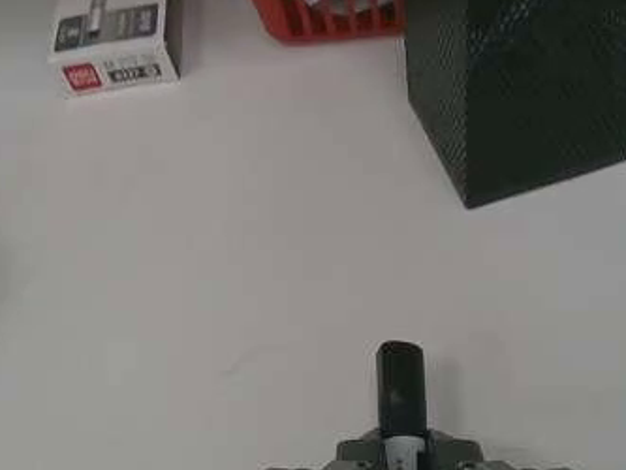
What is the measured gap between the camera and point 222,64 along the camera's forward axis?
37.4 cm

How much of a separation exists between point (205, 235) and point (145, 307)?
0.127 ft

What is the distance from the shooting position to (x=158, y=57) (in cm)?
36.1

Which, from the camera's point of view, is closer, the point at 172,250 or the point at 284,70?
the point at 172,250

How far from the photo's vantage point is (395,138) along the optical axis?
1.059ft

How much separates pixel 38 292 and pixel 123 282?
35mm

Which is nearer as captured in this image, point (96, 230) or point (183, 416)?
point (183, 416)

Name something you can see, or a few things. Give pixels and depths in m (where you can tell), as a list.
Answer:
- thin black pen (397, 378): 0.218 m
- black mesh pen holder (547, 55)

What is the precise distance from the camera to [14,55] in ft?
1.334

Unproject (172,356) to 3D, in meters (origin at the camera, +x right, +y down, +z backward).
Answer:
(-0.051, 0.045, -0.272)

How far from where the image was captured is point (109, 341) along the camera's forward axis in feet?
0.922

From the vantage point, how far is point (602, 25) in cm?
23.7

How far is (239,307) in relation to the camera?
0.281 meters

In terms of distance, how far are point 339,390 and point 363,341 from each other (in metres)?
0.021

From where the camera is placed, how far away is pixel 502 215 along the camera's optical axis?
0.943 ft

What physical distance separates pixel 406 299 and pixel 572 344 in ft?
0.200

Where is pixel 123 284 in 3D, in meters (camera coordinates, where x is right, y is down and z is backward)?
(-0.074, 0.020, -0.297)

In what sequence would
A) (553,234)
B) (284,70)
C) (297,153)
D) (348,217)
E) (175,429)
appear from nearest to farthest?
1. (175,429)
2. (553,234)
3. (348,217)
4. (297,153)
5. (284,70)
